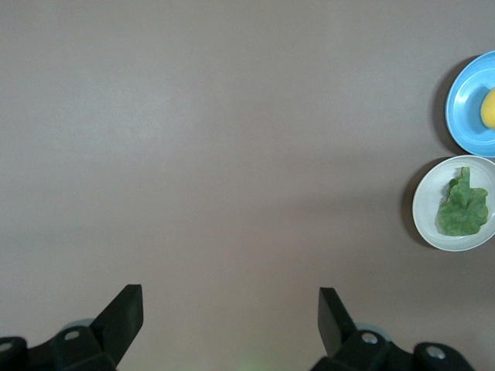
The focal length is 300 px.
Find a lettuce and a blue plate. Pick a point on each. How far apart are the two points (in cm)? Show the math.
Lettuce: pixel (462, 206), depth ≈ 60.4 cm
Blue plate: pixel (464, 116), depth ≈ 58.2 cm
Difference in the image plane ≈ 17.9 cm
Depth difference = 60.4 - 58.2 = 2.2 cm
Total distance = √(difference in the image plane² + depth difference²) = √(17.9² + 2.2²) = 18.0 cm
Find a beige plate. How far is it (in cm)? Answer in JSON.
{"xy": [429, 225], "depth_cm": 61.9}
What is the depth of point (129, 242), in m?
0.62
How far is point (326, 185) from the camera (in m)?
0.61
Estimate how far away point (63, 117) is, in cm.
57.4
